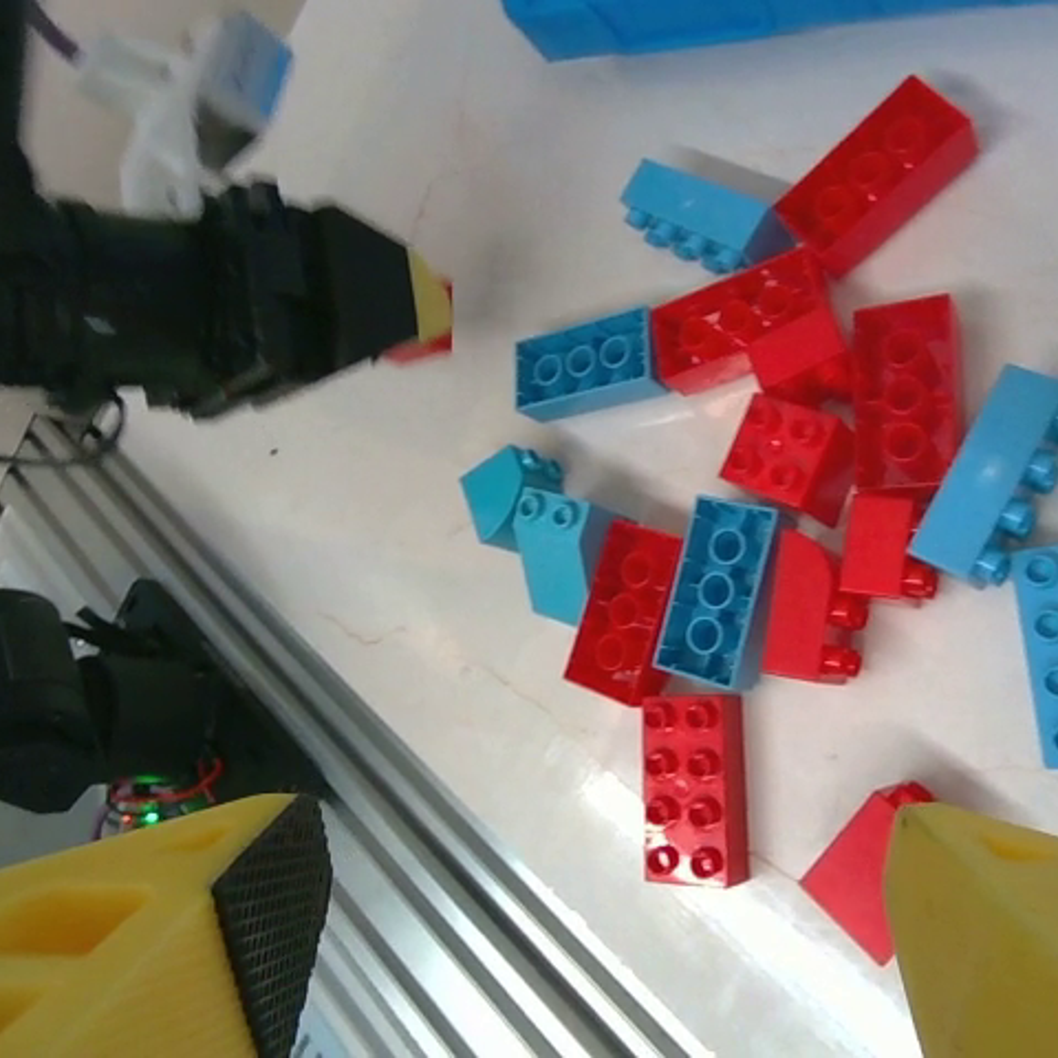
> How far back from the lens is the light blue lego at [1008, 461]? Reply in plain English.
The camera is separated from the light blue lego at [1008, 461] by 251 millimetres.
> length the light blue lego at [1008, 461] please
Reply in plain English.
The physical length of the light blue lego at [1008, 461] comes to roughly 64 millimetres.
> What's the distance from my viewpoint to the light blue brick at [563, 530]? Reply in plain English.
From the viewpoint of this photo, the light blue brick at [563, 530] is 321 millimetres away.
